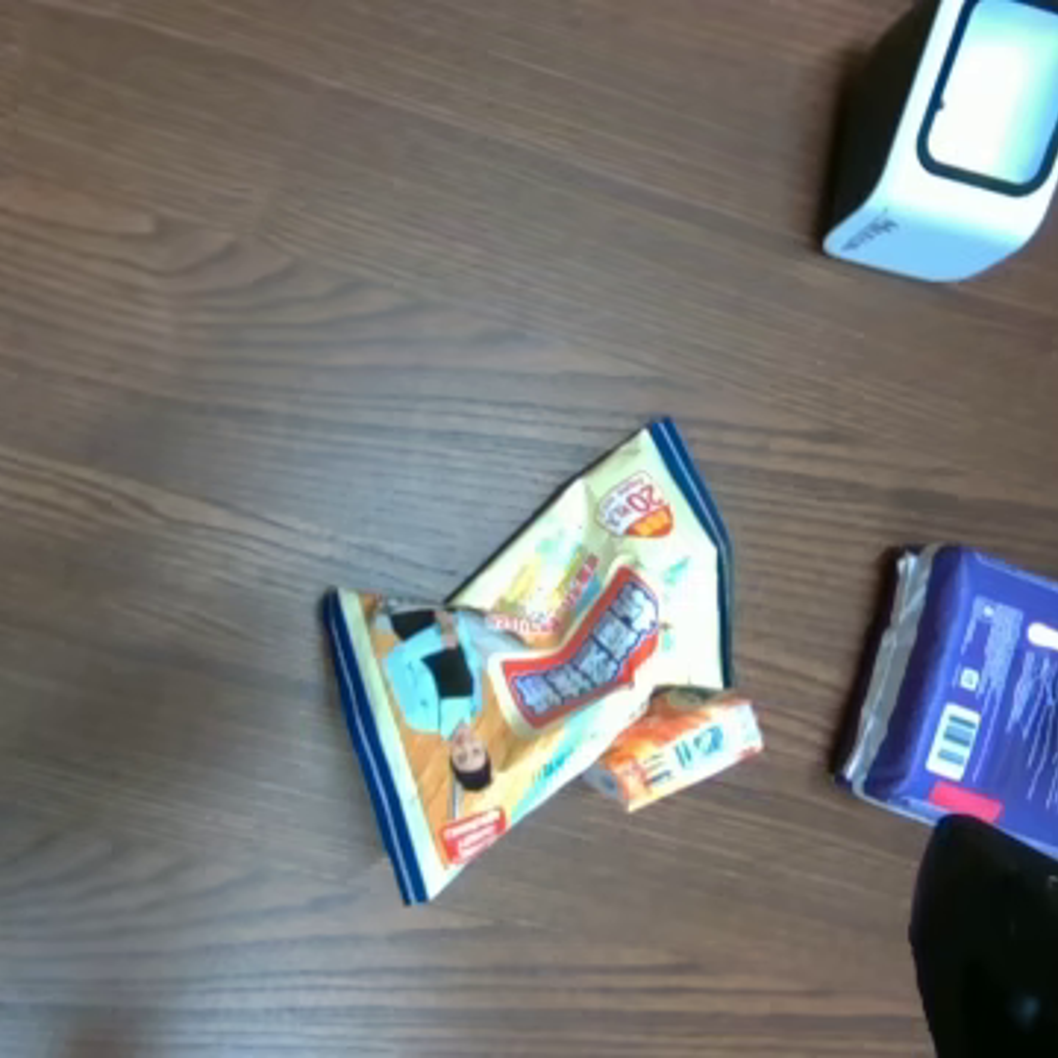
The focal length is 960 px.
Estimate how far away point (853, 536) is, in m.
0.503
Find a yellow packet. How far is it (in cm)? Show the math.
Position in the image: (501, 680)
Edge pixels: (359, 757), (731, 561)
Size in pixels = √((731 - 359)² + (757 - 561)²) = 420 px
Physical size ≈ 19.8 cm
Depth = focal length · physical size / size in pixels = 960 · 19.8 / 420 = 45.3 cm
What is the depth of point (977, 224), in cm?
45.5
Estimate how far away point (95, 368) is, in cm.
44.1
